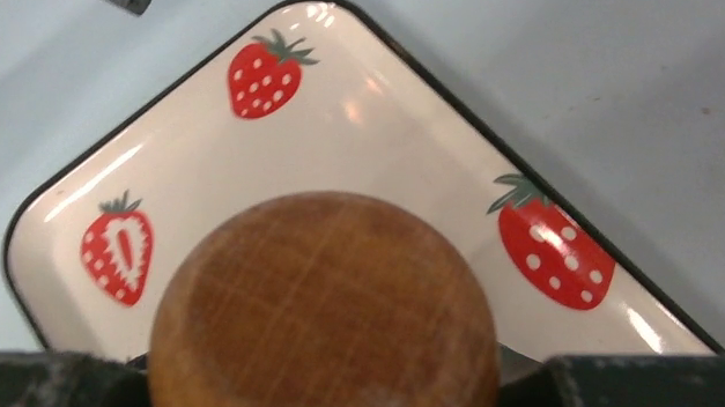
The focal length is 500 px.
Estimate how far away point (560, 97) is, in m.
0.288
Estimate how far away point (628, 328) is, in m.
0.243
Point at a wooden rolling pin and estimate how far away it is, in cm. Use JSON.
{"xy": [323, 364], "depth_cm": 5.8}
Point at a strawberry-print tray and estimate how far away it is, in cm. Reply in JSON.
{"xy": [309, 110], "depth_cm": 30.5}
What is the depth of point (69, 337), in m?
0.286
